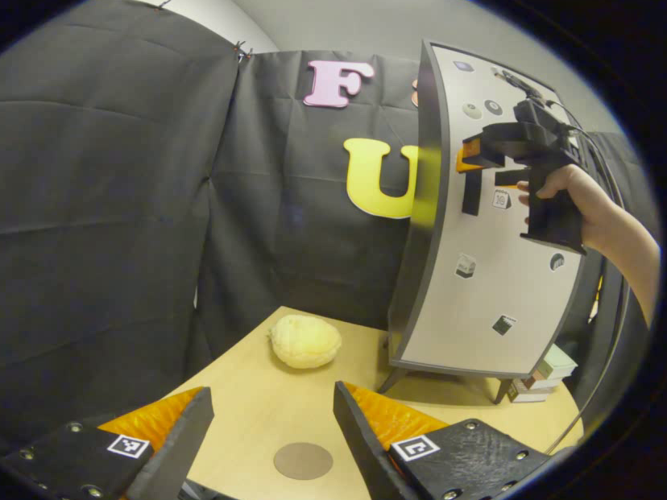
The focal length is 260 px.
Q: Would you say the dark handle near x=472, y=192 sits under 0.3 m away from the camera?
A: nope
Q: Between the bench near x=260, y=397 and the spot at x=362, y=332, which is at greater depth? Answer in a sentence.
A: The spot at x=362, y=332 lies farther out.
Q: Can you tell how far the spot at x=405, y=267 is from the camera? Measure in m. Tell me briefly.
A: Somewhere near 0.697 m.
